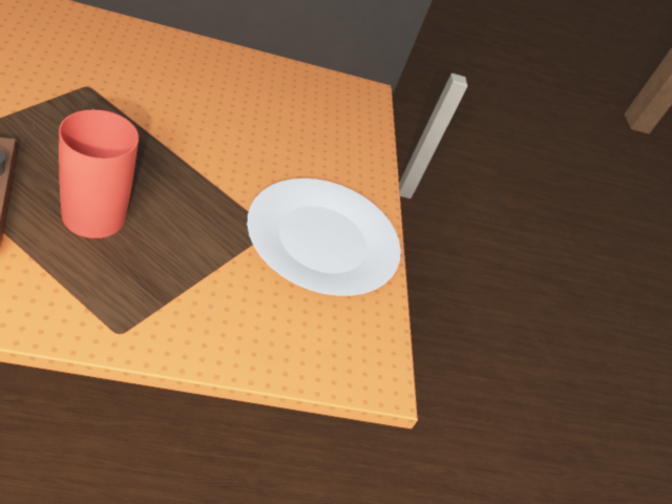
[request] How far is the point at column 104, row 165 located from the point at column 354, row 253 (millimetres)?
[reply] 420 millimetres
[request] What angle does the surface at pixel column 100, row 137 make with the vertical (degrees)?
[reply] 1 deg
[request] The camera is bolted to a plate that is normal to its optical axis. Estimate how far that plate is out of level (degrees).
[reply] 46 deg
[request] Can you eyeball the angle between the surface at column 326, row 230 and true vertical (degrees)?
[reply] 90 deg
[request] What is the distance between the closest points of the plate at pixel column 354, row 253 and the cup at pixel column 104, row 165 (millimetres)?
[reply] 181 millimetres
